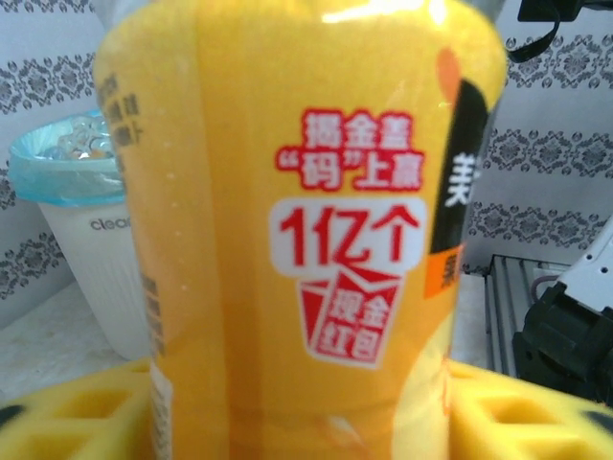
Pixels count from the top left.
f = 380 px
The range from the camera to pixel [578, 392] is 39.1 cm.
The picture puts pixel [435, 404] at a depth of 6.4 cm.
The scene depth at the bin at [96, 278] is 43.0 cm.
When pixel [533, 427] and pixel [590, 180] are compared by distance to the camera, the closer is pixel [533, 427].
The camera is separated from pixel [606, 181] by 58.8 cm.
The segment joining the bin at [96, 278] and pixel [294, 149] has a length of 45.0 cm.
